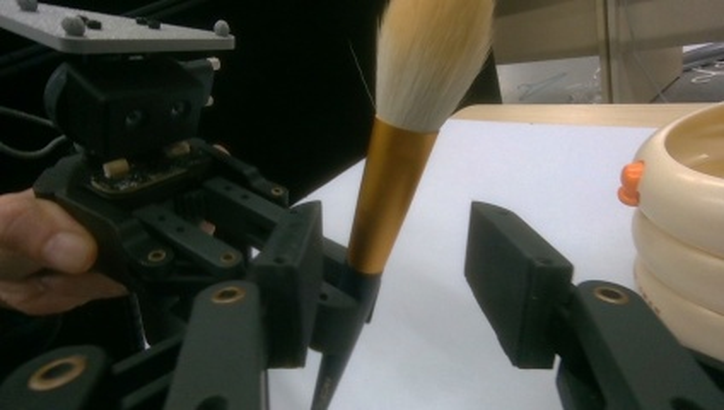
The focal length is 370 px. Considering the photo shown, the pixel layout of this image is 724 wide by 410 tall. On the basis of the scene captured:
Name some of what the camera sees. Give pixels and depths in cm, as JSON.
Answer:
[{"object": "ferrule", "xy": [385, 205], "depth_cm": 9.2}]

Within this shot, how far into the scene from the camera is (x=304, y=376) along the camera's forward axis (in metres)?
0.27

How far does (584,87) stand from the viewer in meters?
2.08

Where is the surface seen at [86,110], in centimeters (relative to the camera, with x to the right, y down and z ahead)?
(-9.6, -3.3, 12.8)

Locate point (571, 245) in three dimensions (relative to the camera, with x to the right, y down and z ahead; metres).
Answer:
(0.155, 0.030, 0.274)

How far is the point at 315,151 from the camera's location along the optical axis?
3.888ft

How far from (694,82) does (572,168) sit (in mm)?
2000

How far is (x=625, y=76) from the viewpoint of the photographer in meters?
1.54

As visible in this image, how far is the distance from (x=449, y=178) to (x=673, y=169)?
0.27 metres

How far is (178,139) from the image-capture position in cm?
16.3

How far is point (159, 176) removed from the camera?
0.15m

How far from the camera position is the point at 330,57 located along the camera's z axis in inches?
46.03

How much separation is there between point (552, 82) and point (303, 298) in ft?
8.84

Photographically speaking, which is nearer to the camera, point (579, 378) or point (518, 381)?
point (579, 378)

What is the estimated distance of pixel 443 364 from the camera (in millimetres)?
233

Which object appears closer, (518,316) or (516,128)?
(518,316)

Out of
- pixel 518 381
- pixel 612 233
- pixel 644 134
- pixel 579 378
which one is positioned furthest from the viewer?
pixel 644 134

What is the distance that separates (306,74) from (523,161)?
2.888 feet
